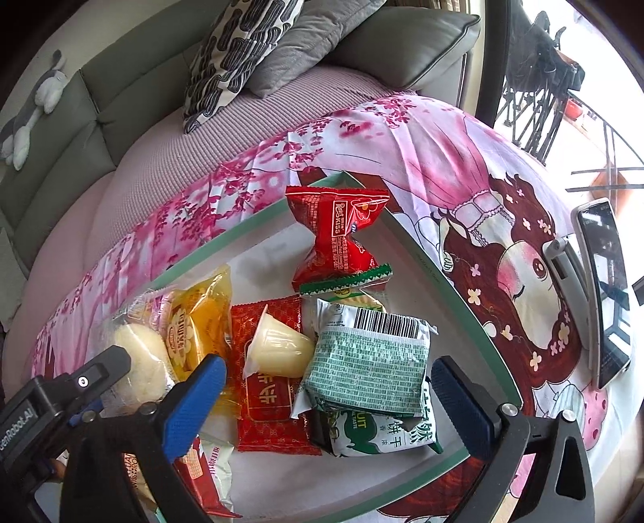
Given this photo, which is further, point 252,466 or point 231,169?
point 231,169

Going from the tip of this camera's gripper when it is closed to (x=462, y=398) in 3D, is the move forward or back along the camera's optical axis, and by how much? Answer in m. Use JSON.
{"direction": "back", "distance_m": 0.053}

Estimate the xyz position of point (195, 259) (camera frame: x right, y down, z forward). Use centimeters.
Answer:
(-11.8, -2.2, 20.1)

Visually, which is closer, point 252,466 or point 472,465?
point 472,465

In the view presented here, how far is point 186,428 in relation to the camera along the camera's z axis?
67mm

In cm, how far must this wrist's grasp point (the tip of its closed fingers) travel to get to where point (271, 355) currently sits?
3.3

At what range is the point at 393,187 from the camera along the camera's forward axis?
0.22 metres

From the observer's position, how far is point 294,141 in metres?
0.29

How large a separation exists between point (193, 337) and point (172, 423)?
0.287 ft

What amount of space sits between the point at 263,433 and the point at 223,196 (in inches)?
9.90

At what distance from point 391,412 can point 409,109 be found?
37.5 cm

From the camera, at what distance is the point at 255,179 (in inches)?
10.46

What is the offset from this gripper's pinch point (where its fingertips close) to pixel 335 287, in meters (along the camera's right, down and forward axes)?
(0.005, -0.034, 0.039)

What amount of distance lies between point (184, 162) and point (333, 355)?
0.40 metres

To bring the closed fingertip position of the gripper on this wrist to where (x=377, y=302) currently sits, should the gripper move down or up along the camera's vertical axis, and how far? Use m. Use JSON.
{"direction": "up", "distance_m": 0.025}

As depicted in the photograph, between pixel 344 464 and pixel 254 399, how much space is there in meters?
0.08

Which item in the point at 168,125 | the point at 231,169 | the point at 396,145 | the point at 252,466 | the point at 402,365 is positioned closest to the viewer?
the point at 402,365

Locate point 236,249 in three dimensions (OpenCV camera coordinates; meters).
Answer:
(-0.082, -0.032, 0.214)

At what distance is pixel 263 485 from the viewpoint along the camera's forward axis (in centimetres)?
13.2

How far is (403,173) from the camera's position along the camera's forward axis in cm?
22.8

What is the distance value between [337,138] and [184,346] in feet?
0.93

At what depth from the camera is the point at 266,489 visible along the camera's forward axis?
5.13 inches

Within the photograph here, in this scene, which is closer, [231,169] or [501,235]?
[501,235]

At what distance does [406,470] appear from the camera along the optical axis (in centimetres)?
12.3

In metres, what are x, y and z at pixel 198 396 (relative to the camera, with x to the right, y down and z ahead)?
(-0.050, 0.044, 0.081)

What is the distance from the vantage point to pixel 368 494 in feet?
0.39

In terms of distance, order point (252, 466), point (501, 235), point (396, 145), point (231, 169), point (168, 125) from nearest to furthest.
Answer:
point (252, 466)
point (501, 235)
point (396, 145)
point (231, 169)
point (168, 125)
